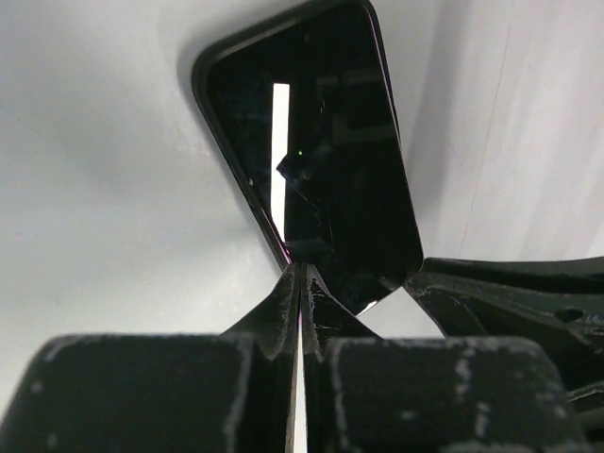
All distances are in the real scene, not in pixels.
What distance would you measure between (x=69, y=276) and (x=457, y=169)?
0.682 feet

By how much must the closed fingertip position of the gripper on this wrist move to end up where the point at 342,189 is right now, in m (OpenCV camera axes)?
(0.019, -0.036, 0.022)

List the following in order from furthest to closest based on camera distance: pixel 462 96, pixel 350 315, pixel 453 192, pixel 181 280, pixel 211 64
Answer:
pixel 453 192, pixel 462 96, pixel 181 280, pixel 211 64, pixel 350 315

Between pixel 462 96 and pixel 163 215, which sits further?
pixel 462 96

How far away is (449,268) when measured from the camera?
0.198 metres

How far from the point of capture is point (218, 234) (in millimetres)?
158

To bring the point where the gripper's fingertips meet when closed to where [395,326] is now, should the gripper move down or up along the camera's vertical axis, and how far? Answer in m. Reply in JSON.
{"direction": "down", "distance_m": 0.050}

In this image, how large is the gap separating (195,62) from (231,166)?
3.8cm

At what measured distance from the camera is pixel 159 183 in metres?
0.137

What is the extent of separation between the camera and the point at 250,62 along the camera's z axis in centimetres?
12.7

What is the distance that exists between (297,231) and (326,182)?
2.6 centimetres

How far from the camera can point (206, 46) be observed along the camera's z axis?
0.127m

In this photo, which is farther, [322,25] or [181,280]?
[181,280]

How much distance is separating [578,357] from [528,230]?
0.181 meters

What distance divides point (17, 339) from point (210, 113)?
10.7cm

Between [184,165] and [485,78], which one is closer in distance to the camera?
[184,165]

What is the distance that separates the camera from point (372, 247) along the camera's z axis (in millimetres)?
197

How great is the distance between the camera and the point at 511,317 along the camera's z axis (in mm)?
166

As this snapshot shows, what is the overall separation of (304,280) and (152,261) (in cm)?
6.6

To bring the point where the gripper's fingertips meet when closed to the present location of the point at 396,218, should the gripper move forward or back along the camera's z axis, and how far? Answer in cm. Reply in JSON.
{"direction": "forward", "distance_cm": 4.9}

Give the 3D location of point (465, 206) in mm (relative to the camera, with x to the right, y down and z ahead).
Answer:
(107, -15, 244)

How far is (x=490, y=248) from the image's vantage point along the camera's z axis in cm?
28.3

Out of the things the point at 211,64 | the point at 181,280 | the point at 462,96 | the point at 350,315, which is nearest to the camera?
the point at 350,315

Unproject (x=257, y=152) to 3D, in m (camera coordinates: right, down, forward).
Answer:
(-0.019, -0.030, 0.143)

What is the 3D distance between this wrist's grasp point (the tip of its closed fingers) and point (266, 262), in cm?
3.2

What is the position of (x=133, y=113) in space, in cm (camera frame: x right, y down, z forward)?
(-5.8, -3.9, 12.3)

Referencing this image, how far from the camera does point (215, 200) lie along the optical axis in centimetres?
15.1
